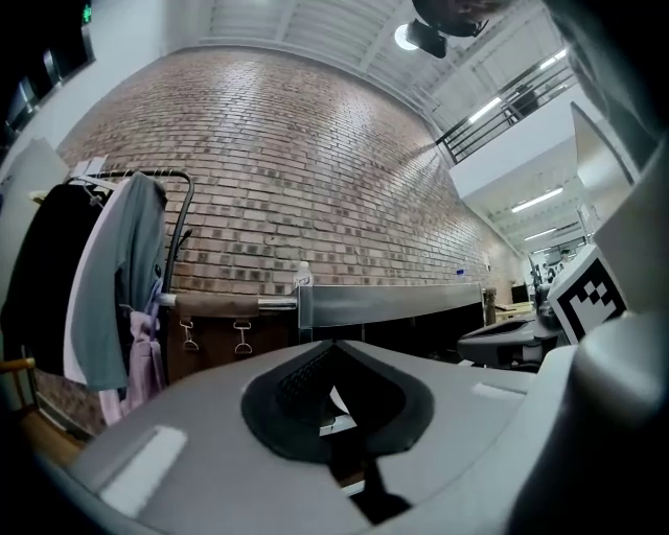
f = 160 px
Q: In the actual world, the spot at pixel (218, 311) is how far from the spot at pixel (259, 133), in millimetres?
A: ~1220 mm
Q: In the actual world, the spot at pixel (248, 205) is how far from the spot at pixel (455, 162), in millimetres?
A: ~3481 mm
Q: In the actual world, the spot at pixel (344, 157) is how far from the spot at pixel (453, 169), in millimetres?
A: ~2319 mm
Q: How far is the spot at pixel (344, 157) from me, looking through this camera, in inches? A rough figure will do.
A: The spot at pixel (344, 157) sits about 44 in away.
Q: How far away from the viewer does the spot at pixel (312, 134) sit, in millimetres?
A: It's roughly 1034 mm from the lens.
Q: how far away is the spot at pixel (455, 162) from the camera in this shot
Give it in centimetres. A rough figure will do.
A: That's 221 cm.
